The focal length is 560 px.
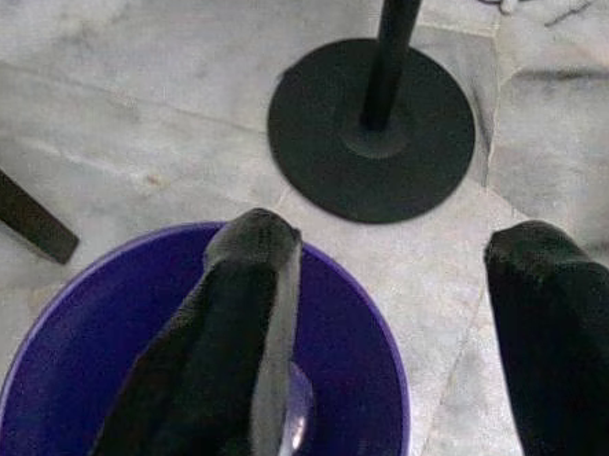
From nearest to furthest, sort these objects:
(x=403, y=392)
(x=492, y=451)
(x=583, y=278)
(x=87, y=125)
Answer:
(x=583, y=278) < (x=403, y=392) < (x=492, y=451) < (x=87, y=125)

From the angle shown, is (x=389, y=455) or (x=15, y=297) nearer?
(x=389, y=455)

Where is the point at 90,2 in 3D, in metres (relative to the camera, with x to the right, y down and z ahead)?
(-0.318, -0.336, 0.842)

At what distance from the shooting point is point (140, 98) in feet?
2.605

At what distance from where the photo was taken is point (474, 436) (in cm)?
65.5

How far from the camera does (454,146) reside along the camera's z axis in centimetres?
75.7

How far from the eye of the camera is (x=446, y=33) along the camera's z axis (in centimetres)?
83.1

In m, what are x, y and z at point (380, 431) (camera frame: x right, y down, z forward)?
(0.058, 0.155, 0.423)

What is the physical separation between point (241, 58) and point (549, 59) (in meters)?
0.469

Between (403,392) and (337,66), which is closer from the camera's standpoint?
(403,392)

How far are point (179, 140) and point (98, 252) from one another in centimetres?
18.1

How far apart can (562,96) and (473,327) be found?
0.385 m

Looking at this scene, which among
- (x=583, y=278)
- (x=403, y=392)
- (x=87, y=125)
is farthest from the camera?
(x=87, y=125)

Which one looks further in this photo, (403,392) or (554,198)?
(554,198)

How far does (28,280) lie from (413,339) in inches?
18.88

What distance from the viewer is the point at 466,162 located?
0.752 metres

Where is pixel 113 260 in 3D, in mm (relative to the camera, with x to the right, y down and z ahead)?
(-136, 23, 409)

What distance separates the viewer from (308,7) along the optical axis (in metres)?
0.845

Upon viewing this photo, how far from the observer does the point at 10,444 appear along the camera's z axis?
1.201 ft

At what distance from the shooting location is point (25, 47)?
817 millimetres

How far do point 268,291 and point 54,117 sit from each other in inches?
31.57

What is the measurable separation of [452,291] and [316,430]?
24.3 centimetres

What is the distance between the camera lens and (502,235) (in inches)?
3.84
